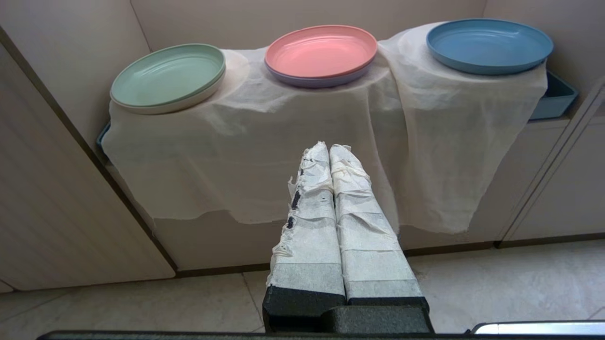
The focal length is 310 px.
Find the real distance, not the image one, between the point at (x=168, y=132) and the point at (x=510, y=142). Give it in cm. A rough figure will do. Just the number.
Answer:
58
How far from the camera would you say the point at (x=381, y=135) is, in cm? A rough figure will do. Just the number.
Answer:
51
Compute the depth of the point at (x=510, y=142) in camera coordinates. Give it in cm. A rough figure will do. Just the number.
Answer:
53
The point at (x=275, y=105) to the point at (x=381, y=135), how far, in cm? A rough figure will do. Just the number.
Answer:
18
depth check: the point at (x=570, y=171) beyond the point at (x=275, y=105)? Reply YES or NO.
Answer:
YES
Please report the distance between the lens and the point at (x=168, y=132). Give it in cm. A rough figure will do. Just the number.
Answer:
48
The point at (x=399, y=161) — depth, in cm? A rough figure will do. Just the number.
Answer:
54
